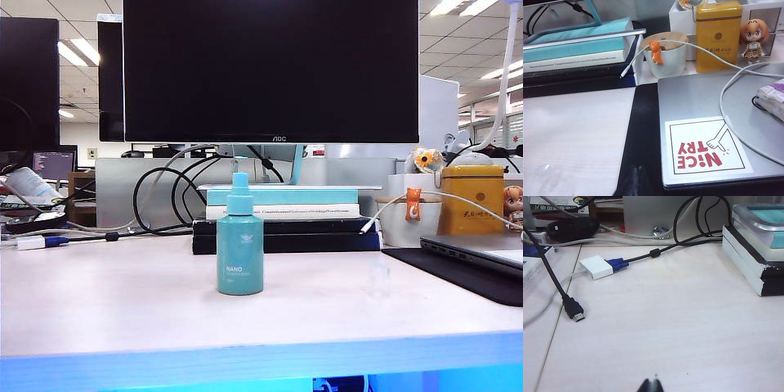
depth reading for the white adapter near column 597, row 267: 0.419 m
